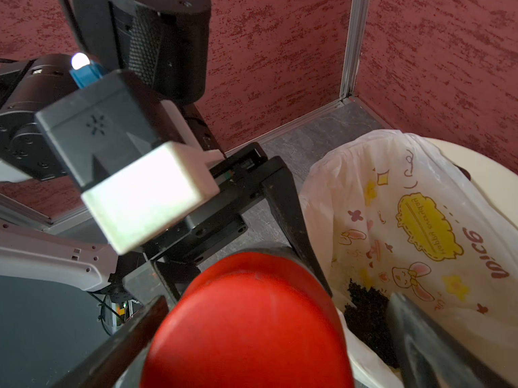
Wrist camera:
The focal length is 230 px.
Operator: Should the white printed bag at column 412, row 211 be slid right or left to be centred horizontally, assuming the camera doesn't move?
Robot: left
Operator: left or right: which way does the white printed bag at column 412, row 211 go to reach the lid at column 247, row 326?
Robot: left
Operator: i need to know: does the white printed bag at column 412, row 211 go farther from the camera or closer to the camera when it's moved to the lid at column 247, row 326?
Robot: closer
